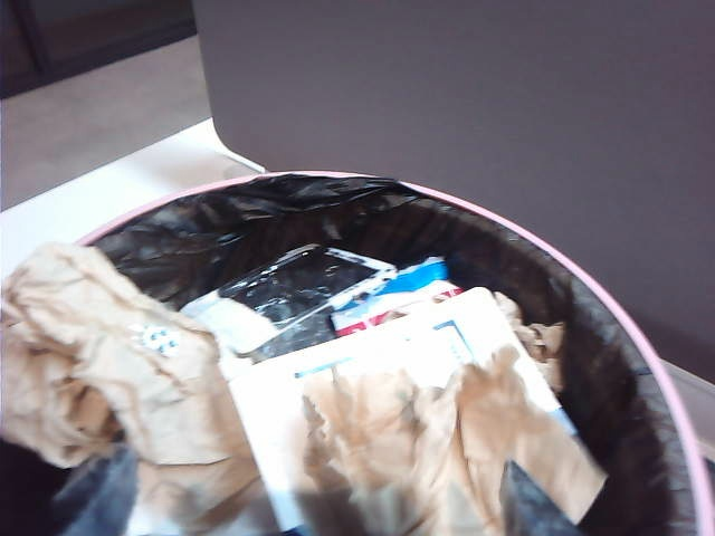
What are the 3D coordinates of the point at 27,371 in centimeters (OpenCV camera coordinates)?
(-10.8, 3.4, 16.3)

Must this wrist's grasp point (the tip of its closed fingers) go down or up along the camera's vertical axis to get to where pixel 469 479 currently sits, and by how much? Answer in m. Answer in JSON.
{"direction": "down", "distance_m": 0.019}

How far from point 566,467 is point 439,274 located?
0.122 metres

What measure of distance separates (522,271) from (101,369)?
17.0cm

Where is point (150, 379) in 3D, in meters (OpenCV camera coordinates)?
(-0.069, 0.037, 0.165)

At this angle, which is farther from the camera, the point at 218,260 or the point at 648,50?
the point at 648,50

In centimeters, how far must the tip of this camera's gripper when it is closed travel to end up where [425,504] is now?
4.7

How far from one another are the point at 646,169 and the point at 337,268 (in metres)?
0.298

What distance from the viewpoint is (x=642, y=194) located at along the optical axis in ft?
1.358

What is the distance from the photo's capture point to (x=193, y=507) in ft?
0.558

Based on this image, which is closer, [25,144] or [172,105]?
[25,144]

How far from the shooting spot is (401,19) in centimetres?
45.4

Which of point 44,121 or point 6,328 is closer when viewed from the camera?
point 6,328

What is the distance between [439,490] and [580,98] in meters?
0.363

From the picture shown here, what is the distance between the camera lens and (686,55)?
0.346 meters

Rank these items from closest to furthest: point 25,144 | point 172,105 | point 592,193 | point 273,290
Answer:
point 273,290
point 592,193
point 25,144
point 172,105

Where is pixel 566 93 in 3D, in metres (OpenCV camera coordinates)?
(0.161, -0.137, 0.405)

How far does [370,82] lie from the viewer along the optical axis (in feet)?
1.674

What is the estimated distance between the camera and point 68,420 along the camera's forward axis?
0.161 metres

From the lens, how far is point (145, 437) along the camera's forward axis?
0.159 metres

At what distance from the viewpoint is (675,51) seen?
1.144 feet

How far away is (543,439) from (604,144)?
33.9 centimetres

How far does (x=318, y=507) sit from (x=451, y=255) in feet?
0.451

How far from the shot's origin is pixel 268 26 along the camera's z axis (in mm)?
550

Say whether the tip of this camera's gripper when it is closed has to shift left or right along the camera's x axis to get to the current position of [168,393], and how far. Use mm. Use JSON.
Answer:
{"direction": "left", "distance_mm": 56}

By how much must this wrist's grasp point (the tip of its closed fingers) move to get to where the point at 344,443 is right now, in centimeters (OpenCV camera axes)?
(0.3, 1.6, 5.5)

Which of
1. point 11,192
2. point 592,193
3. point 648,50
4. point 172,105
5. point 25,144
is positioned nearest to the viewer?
point 648,50
